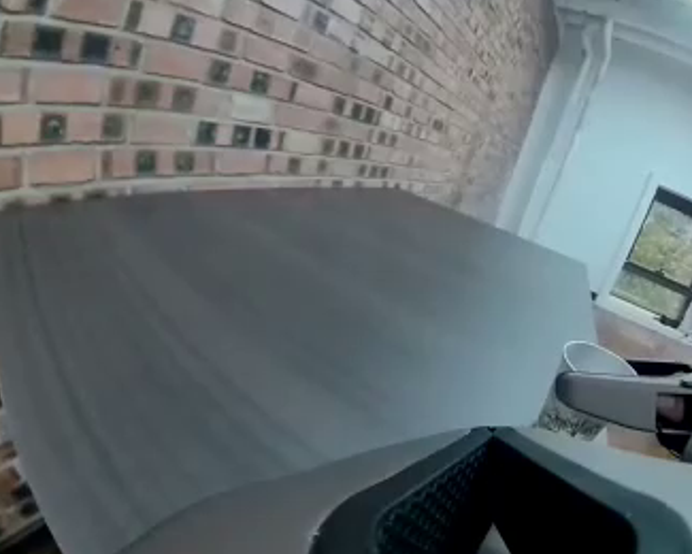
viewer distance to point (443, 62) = 1078 mm
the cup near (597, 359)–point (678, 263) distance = 3346 mm
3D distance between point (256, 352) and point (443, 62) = 1268 mm
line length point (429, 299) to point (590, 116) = 2851 mm
